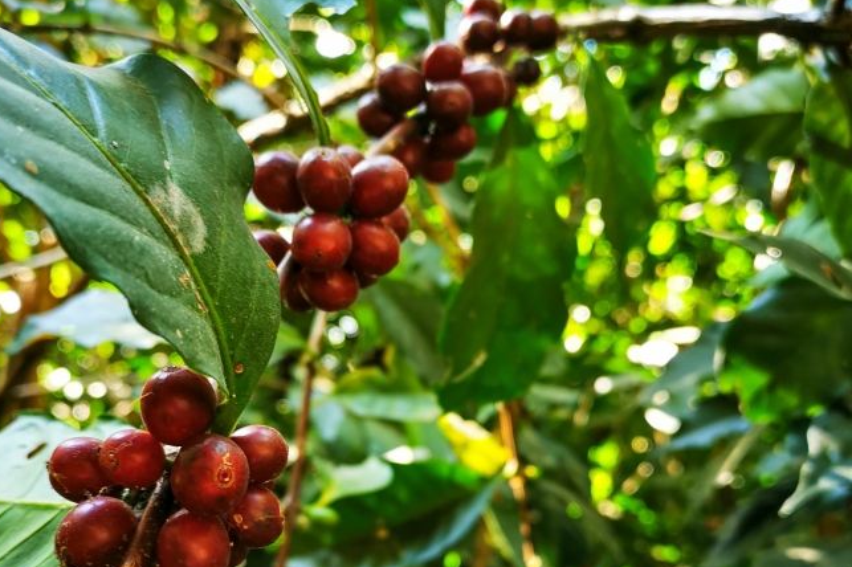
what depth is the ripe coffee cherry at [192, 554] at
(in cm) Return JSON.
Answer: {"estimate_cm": 17.7}
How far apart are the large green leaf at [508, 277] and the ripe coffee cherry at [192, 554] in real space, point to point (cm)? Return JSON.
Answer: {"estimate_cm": 18.1}
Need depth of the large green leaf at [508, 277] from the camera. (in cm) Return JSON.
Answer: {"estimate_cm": 32.8}
